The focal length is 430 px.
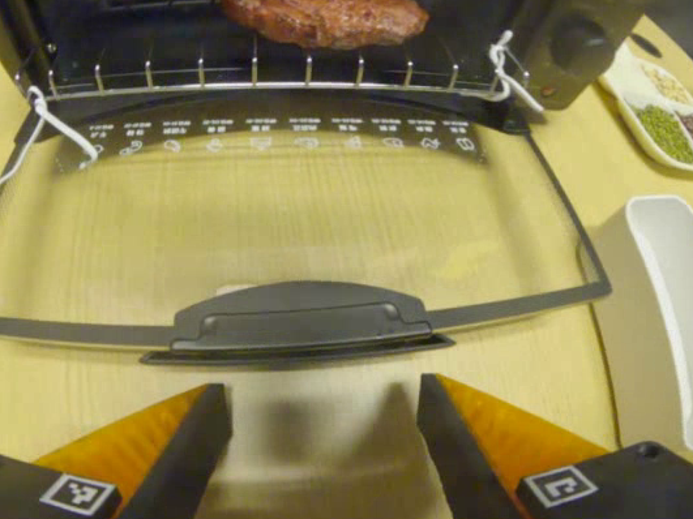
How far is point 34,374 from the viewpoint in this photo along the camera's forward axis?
0.141 m

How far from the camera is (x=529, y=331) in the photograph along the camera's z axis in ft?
0.616

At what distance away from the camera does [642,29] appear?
393 millimetres

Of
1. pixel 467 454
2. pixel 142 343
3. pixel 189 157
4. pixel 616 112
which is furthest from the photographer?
pixel 616 112

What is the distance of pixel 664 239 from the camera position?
203 millimetres

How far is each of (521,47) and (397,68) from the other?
0.230ft

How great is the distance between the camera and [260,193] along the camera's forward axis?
7.68 inches

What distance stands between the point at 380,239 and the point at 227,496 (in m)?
0.146

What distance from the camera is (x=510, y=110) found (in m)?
0.208

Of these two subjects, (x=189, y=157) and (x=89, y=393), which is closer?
(x=89, y=393)

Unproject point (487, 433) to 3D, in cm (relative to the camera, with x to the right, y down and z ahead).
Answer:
(4.2, 6.0, 11.0)

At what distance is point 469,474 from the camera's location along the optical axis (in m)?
0.093

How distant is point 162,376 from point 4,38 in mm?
200

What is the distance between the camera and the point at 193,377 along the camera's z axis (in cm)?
15.7

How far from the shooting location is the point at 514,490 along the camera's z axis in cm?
7.9

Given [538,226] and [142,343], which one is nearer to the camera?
[142,343]

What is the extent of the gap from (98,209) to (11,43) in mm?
112

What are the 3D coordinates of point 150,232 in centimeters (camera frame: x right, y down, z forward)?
(-8.9, -1.2, 17.6)

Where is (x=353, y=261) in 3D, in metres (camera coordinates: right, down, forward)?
(0.003, 0.001, 0.186)

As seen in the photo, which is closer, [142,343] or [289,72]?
[142,343]

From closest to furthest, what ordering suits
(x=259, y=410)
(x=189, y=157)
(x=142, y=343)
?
(x=142, y=343)
(x=259, y=410)
(x=189, y=157)

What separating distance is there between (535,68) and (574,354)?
6.82 inches

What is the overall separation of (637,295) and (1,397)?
29.5 cm
